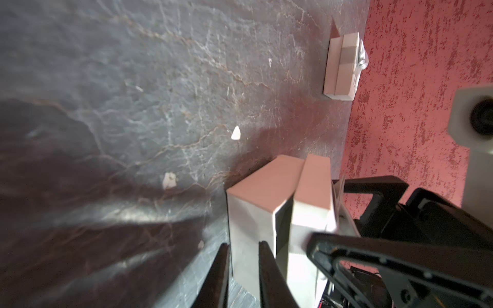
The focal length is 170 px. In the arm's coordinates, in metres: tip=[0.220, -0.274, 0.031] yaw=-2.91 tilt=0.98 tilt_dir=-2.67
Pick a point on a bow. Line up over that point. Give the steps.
Bow: pixel (363, 63)
Where the gripper would land: (216, 234)
Error right in the picture ≈ 0.262 m
Error up in the picture ≈ 0.125 m
Picture right, in the arm's axes = (cos(yaw), sin(yaw)) = (cos(-2.91), sin(-2.91)) = (-0.973, -0.230)
Picture up, in the arm's axes = (-sin(yaw), cos(yaw)) = (0.230, -0.973)
Move = error right × picture right + error up × picture up = 0.262 × (-0.973, -0.230) + 0.125 × (0.230, -0.973) = (-0.226, -0.182) m
New position = tip + move = (0.220, -0.274) + (-0.226, -0.182) = (-0.006, -0.456) m
Length of the move = √((-0.226)² + (-0.182)²) = 0.290 m
Lined up already (within 0.02 m)? 0.290 ≥ 0.02, so no
